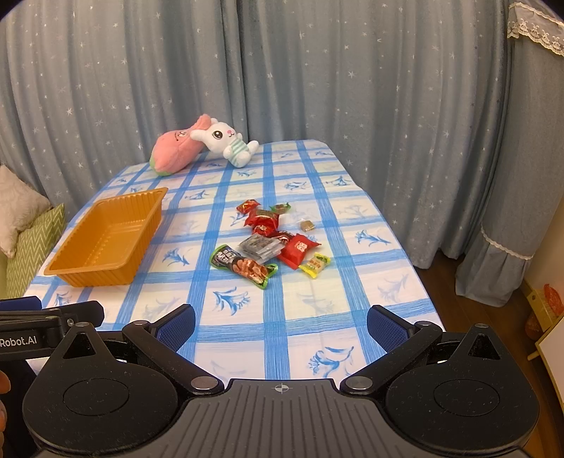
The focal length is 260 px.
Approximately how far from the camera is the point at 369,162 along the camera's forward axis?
1.036 meters

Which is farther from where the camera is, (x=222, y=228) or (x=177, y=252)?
(x=222, y=228)

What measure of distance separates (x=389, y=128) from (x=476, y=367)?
3.844ft

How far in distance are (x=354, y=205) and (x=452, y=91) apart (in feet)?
2.772

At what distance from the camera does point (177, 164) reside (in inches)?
29.34

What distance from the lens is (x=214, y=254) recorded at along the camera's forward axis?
430 millimetres

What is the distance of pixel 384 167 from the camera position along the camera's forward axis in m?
1.128

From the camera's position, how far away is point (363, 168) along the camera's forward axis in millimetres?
1053

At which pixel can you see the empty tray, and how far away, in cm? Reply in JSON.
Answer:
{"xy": [106, 240], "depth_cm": 52.3}

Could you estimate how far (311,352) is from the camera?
11.78 inches

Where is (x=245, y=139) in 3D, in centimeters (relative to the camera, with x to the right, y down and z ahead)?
(-14.1, -40.2, 95.9)

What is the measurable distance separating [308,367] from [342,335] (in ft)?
0.203

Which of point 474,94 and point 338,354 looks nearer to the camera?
point 338,354

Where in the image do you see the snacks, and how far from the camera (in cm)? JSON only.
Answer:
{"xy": [271, 243], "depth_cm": 41.3}

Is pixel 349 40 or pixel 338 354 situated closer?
pixel 338 354

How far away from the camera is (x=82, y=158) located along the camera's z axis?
892mm

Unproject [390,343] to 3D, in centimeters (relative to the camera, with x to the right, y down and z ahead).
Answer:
(4.6, 4.3, 10.0)

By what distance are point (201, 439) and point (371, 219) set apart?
0.514 m

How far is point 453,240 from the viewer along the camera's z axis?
1.327 m
